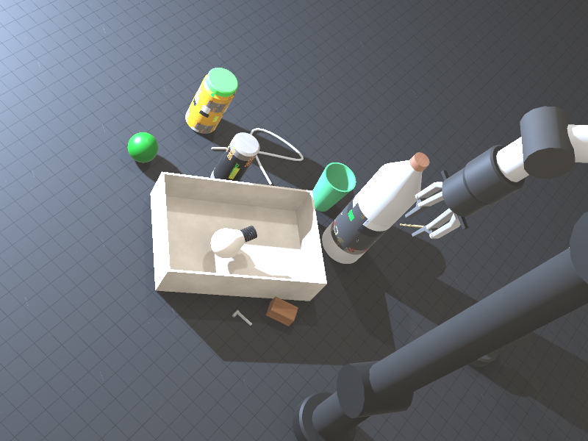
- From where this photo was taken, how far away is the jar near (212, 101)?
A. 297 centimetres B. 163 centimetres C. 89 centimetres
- B.
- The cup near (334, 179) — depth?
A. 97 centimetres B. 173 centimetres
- B.
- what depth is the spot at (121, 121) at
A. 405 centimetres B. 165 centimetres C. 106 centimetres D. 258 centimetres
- B.
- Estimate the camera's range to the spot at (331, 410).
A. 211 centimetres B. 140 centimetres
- B.
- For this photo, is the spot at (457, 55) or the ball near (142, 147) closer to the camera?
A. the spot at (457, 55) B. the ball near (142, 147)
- B.
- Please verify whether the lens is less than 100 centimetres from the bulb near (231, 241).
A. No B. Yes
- A.
